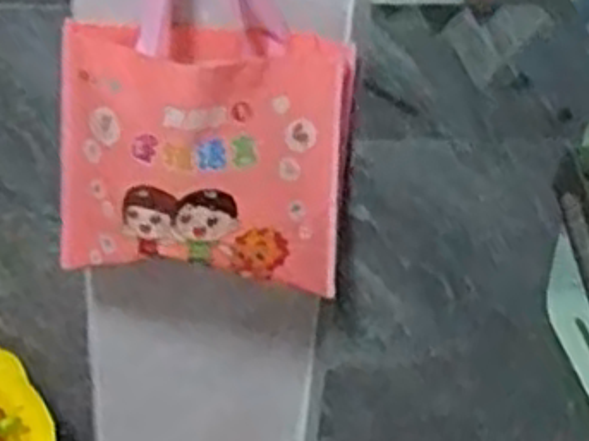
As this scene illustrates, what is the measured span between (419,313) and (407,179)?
182 millimetres

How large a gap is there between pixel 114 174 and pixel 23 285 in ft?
1.311

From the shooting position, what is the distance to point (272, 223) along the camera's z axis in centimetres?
104.8

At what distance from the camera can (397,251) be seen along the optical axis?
122.0 centimetres

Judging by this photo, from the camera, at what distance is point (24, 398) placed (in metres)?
1.391

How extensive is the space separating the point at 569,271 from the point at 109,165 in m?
0.445

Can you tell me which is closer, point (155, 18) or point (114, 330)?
point (155, 18)

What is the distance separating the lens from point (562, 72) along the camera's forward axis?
3.559 ft

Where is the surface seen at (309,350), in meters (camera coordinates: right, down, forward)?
(0.018, 0.152, 1.303)

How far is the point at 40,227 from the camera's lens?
1.359 meters

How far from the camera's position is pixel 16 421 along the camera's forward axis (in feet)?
4.457

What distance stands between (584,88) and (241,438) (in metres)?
0.587

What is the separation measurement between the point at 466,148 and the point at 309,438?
42.1 cm

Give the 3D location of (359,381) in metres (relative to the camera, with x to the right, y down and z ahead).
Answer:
(0.077, 0.190, 1.314)

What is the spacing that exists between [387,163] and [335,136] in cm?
10.8

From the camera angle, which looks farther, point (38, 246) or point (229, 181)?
point (38, 246)

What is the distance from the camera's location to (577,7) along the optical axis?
1.031m

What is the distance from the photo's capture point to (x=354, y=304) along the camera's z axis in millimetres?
1266

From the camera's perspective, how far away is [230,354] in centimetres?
131.3

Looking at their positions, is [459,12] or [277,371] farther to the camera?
[277,371]

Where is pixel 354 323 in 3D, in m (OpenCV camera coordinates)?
(0.068, 0.118, 1.279)
